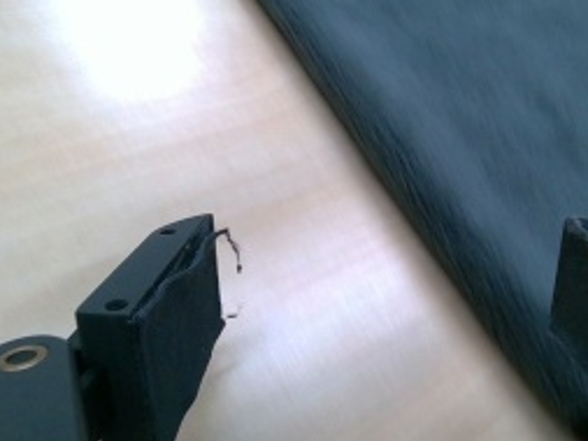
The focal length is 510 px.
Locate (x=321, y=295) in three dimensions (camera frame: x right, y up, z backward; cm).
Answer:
(0.7, -1.9, -12.7)

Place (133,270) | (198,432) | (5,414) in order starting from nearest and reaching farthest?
1. (5,414)
2. (133,270)
3. (198,432)

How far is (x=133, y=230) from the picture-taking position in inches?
5.19

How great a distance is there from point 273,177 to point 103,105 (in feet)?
0.18

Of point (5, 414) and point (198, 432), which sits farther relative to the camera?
point (198, 432)

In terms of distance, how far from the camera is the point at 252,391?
11.2 cm

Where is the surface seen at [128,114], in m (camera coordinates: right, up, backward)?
(-0.048, 0.031, -0.154)

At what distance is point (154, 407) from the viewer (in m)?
0.07

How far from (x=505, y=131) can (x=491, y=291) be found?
68 mm

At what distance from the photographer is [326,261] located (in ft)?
0.43

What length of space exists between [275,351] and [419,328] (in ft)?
0.12

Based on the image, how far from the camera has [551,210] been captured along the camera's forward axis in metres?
0.15

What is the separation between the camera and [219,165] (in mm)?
147

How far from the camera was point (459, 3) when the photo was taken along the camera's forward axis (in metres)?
0.21

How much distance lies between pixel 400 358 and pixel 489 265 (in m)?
0.03

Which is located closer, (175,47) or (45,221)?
(45,221)

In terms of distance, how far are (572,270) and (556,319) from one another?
0.035 feet

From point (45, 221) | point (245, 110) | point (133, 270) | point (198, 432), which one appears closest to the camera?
point (133, 270)

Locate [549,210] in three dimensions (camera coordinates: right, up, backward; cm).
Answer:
(7.8, 0.3, -14.7)

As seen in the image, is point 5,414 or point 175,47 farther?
point 175,47

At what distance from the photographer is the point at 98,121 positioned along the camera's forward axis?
151mm

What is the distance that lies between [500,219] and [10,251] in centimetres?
12.6

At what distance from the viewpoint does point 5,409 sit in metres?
0.06
